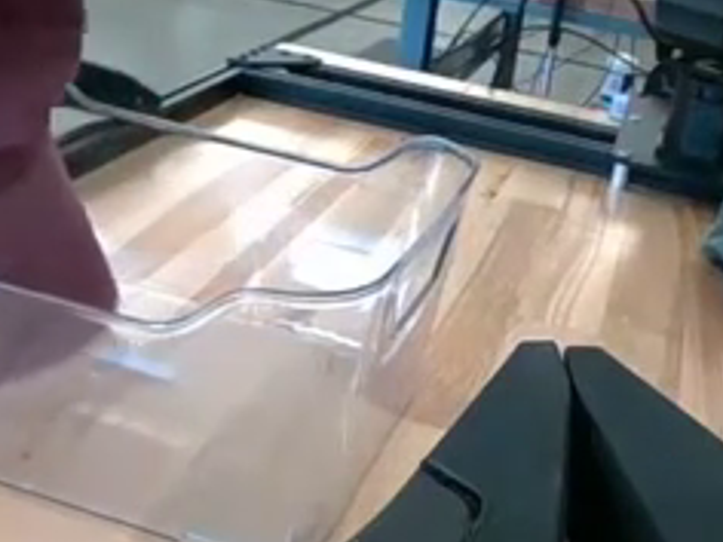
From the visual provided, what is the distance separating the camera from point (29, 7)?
0.397m

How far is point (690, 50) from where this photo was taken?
701 mm

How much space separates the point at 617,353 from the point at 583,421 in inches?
17.35

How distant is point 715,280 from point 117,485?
15.78 inches

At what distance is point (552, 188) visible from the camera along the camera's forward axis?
0.730 meters

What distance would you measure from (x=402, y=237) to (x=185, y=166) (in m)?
0.156

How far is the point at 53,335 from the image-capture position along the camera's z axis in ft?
1.261

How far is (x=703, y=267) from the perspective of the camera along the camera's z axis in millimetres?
627

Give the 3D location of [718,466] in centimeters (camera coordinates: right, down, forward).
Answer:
(2.8, 1.5, 7.4)

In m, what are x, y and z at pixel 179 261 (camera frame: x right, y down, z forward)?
(-0.090, -0.005, 0.519)

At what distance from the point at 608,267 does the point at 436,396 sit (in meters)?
0.203

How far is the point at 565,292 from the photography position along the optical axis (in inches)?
22.53

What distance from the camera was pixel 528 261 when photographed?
0.605 meters

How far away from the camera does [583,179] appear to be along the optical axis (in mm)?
760

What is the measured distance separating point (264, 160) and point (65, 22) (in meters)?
0.269

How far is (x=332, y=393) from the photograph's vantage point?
1.389 feet

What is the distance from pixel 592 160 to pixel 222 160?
0.305 m

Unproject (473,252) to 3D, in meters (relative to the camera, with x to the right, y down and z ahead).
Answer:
(0.071, -0.012, 0.613)
